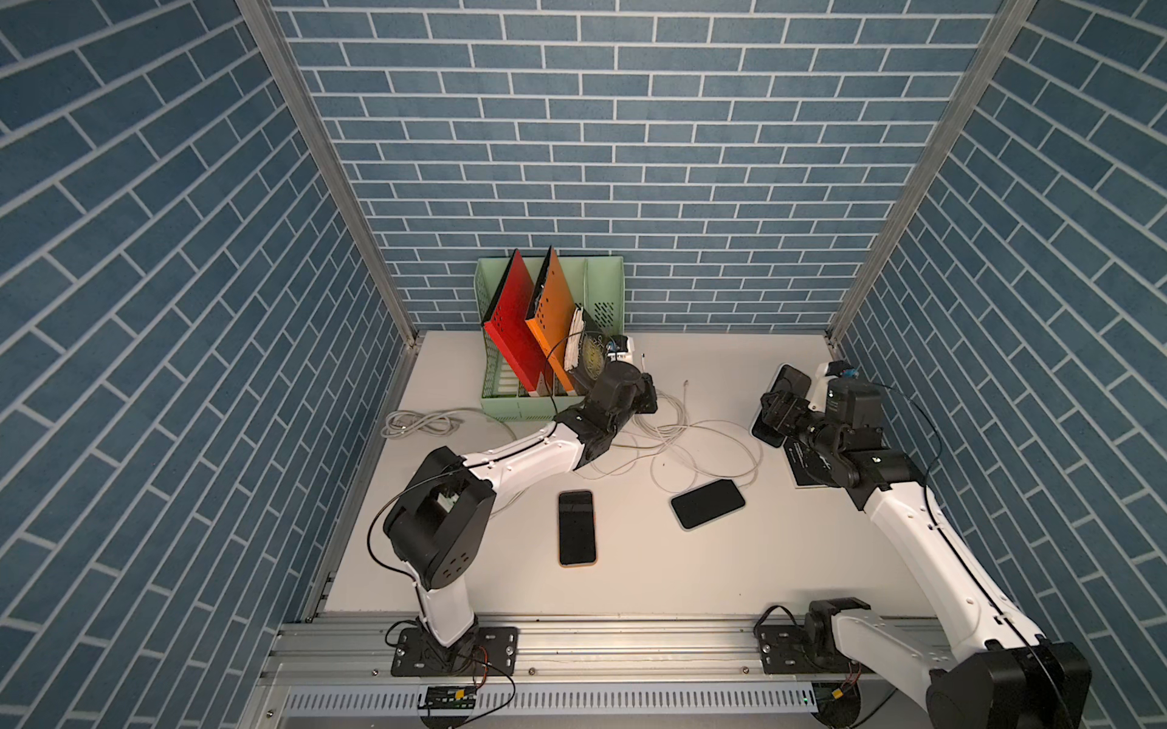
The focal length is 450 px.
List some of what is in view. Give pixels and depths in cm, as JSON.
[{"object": "phone with orange case", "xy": [575, 508], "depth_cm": 89.1}]
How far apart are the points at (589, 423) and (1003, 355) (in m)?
0.706
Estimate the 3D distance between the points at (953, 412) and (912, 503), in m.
0.469
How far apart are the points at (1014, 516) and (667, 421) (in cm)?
62.9
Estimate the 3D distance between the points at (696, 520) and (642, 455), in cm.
18.2
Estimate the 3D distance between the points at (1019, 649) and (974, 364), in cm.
57.2
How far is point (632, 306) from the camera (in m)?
1.203
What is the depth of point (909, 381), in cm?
98.2
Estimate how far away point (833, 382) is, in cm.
63.2
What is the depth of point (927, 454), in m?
0.926
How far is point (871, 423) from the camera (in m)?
0.595
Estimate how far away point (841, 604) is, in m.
0.672
